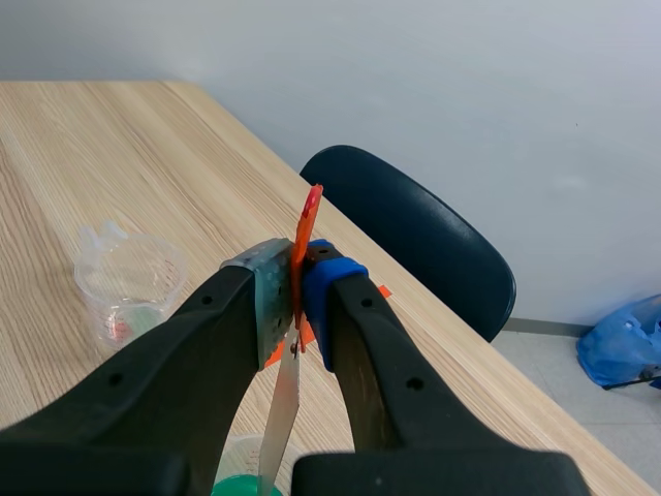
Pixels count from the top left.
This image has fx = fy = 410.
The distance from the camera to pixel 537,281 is 1550 mm.
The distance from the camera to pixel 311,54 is 878 mm.
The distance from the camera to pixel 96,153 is 603 mm.
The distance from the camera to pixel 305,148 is 1032 mm.
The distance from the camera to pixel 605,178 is 1227 mm.
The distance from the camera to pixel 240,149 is 740 mm.
